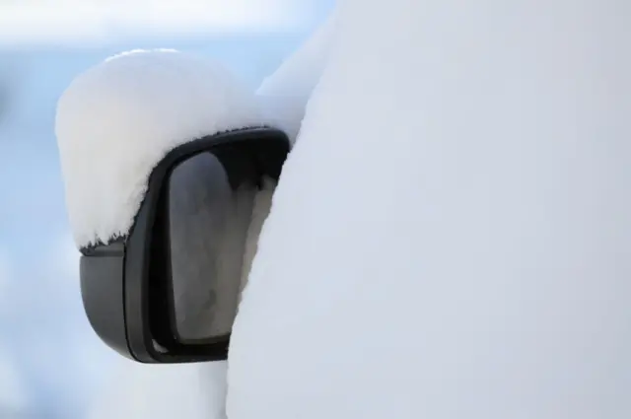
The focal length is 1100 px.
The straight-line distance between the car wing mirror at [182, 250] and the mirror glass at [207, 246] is 32 mm.
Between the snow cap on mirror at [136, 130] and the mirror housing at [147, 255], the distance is 103 mm.
